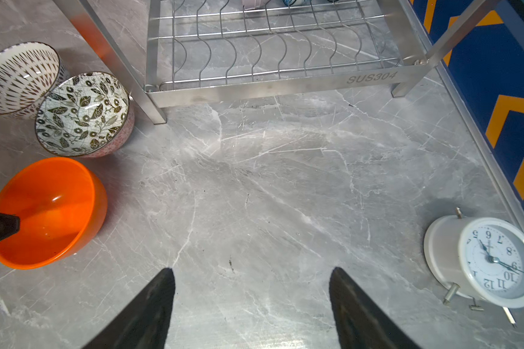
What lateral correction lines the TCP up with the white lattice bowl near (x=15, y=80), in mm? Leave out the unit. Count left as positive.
+359
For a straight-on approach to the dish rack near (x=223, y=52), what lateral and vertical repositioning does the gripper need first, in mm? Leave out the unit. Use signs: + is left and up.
(+55, +91)
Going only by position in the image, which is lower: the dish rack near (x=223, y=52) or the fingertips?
the fingertips
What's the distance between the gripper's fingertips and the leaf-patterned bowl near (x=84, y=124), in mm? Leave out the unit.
335
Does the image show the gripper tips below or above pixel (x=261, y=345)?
above
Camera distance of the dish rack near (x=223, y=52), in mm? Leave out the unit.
359
